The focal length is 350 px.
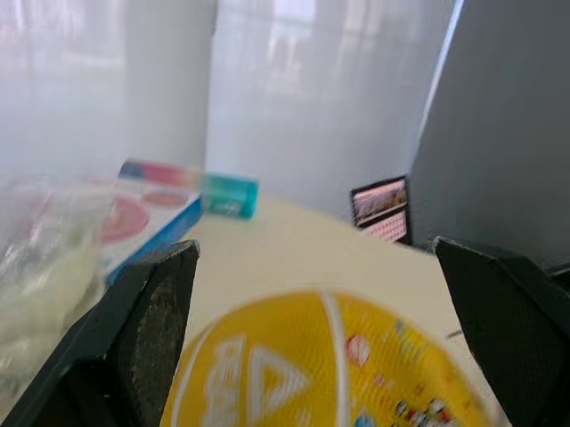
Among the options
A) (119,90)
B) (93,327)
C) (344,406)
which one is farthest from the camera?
(119,90)

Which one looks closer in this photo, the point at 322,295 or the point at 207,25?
the point at 322,295

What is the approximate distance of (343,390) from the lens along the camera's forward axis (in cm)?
12.0

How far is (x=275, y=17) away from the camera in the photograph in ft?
2.96

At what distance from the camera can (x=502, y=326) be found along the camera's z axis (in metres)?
0.07

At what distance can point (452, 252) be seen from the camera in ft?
0.31

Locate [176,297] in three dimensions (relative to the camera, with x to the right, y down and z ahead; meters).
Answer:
(-0.026, 0.021, 0.084)

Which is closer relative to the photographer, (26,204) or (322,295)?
(322,295)

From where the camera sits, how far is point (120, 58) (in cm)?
65.0

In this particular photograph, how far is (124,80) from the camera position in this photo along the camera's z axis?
26.30 inches

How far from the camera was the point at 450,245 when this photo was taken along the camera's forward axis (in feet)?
0.31

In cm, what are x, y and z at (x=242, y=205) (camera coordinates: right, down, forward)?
(-7.0, -1.0, 55.7)

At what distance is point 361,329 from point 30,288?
227mm

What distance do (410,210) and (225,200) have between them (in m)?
0.71

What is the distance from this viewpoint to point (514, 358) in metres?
0.07

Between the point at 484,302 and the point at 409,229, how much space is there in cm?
106.5

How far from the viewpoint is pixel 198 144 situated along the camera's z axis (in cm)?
88.9

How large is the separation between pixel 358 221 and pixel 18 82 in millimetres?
725

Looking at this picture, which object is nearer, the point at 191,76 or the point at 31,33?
the point at 31,33

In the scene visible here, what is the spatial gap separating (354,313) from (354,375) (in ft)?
0.10

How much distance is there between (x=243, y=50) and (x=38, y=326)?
809mm

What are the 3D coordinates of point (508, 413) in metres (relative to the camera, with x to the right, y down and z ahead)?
(0.046, 0.042, 0.072)

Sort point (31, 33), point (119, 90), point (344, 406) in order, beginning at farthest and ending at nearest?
point (119, 90) > point (31, 33) > point (344, 406)
